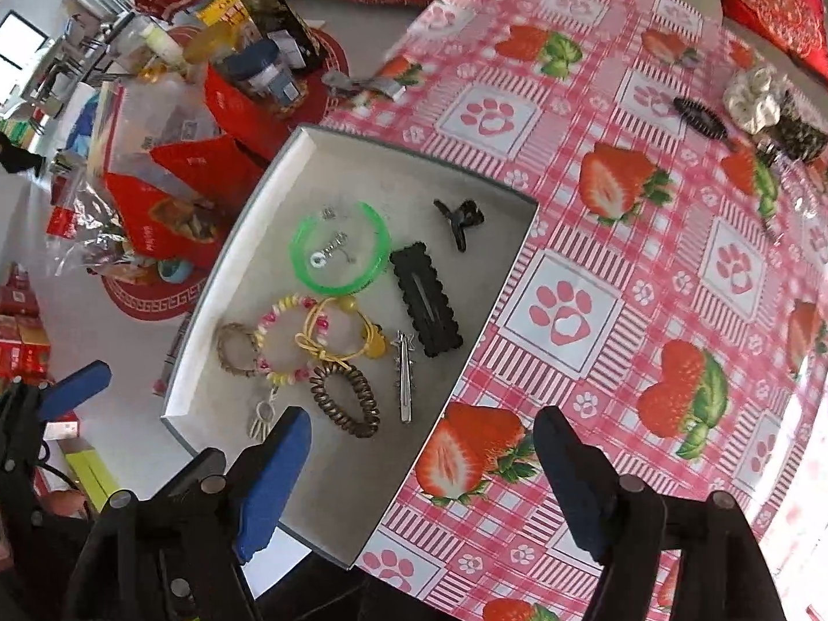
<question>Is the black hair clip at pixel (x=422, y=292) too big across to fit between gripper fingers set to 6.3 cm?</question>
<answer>no</answer>
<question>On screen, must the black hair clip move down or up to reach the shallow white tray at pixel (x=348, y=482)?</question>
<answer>down</answer>
